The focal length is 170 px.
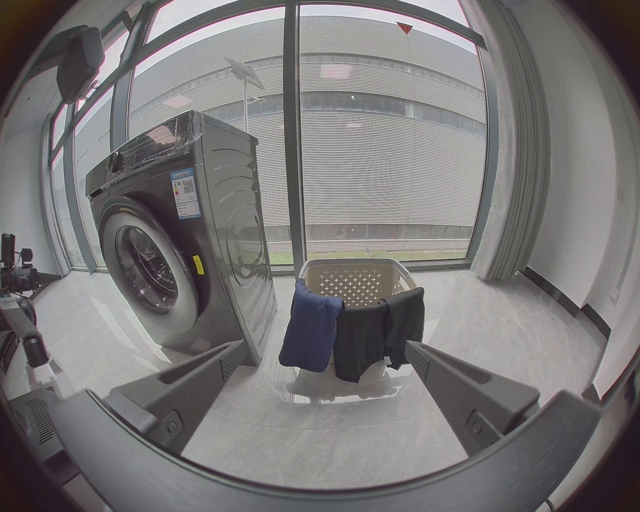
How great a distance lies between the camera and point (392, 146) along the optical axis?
3.094 ft

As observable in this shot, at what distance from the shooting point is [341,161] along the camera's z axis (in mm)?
991

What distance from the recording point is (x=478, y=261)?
1.060 meters

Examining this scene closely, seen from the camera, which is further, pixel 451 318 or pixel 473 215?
pixel 473 215

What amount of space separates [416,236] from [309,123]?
107.3 centimetres

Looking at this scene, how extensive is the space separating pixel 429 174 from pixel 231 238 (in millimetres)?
1262

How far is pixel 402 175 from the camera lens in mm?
1024

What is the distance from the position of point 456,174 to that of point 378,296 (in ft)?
3.625

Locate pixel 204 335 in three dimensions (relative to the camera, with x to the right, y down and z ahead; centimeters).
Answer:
(-41.0, 28.1, 51.2)

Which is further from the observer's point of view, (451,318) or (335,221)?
(335,221)

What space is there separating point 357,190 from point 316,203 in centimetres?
28.0

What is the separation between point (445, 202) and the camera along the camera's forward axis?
109.7cm

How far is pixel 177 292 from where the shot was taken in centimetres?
39.9

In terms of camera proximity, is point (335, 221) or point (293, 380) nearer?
point (293, 380)

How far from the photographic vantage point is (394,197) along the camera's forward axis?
1.091 meters

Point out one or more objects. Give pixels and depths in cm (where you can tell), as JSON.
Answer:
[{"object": "basket", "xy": [356, 267], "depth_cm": 69.8}, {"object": "grey curtain", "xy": [514, 167]}]

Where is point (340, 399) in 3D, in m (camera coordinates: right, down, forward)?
(0.068, 0.494, 0.489)

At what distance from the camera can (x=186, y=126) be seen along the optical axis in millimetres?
243
